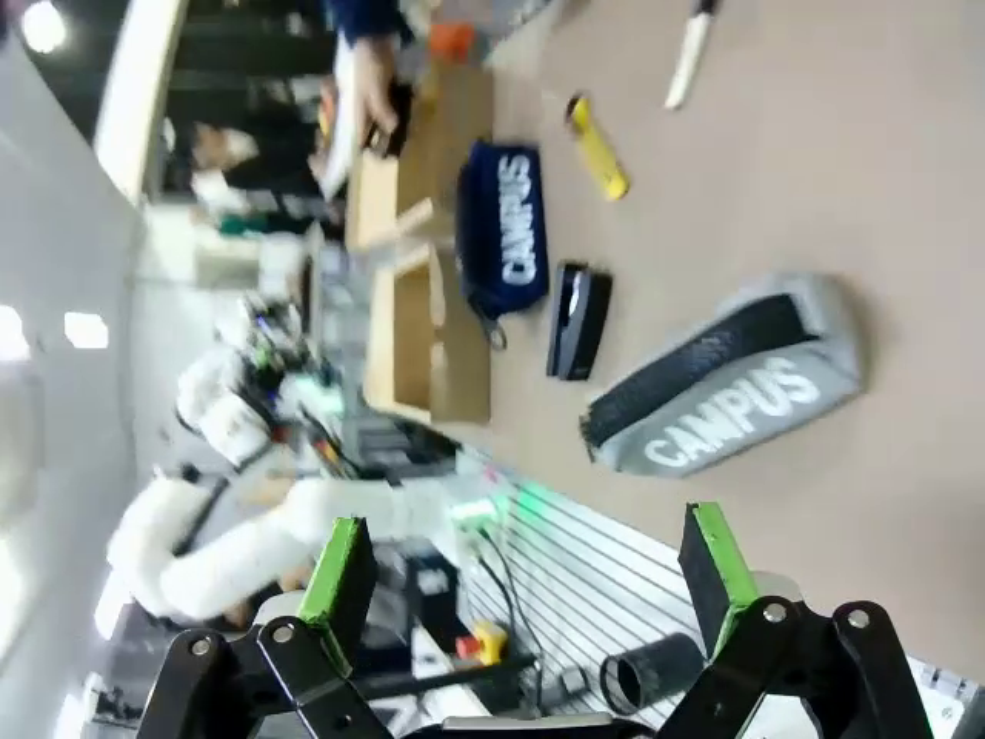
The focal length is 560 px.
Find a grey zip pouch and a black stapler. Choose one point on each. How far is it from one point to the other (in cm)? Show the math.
Grey zip pouch: pixel (724, 377), depth ≈ 31.7 cm
Black stapler: pixel (577, 319), depth ≈ 52.1 cm
Gap in the image plane ≈ 8.1 cm
Depth gap = 52.1 − 31.7 = 20.4 cm
Straight-line distance = √(gap in the image plane² + depth gap²) = √(8.1² + 20.4²) = 21.9 cm
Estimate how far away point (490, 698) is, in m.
0.945
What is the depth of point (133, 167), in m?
4.276
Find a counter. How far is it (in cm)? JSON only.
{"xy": [878, 185], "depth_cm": 27.7}
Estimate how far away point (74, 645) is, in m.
2.714
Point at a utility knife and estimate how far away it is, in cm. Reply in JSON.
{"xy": [599, 147], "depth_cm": 51.1}
